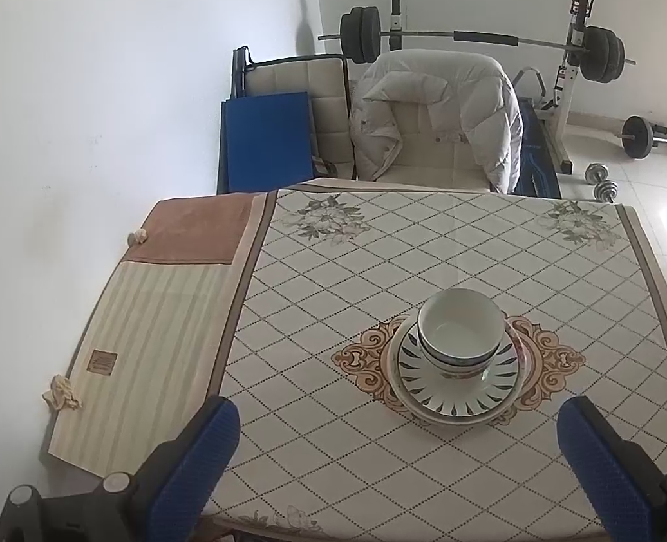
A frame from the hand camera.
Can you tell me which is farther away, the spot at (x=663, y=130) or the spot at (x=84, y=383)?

spot at (x=663, y=130)

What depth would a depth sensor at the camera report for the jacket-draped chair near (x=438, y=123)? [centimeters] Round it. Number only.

124

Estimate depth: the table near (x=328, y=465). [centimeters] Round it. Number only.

52

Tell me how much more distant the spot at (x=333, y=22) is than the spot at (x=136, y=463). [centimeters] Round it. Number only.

158

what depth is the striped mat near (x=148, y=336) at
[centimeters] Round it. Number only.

72

